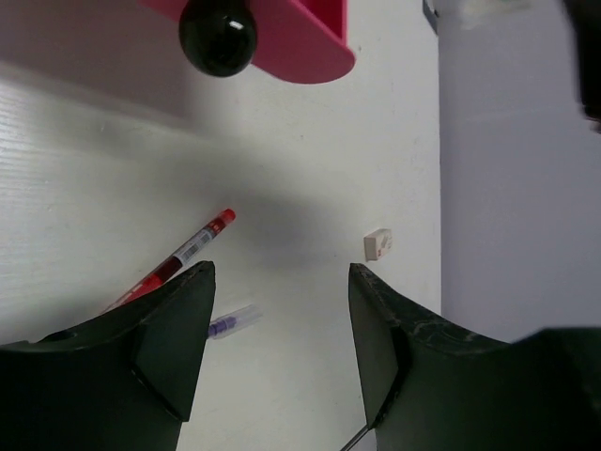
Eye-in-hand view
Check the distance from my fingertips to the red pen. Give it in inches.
The gap is 4.4 inches.

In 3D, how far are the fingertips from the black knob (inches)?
Close to 3.7 inches.

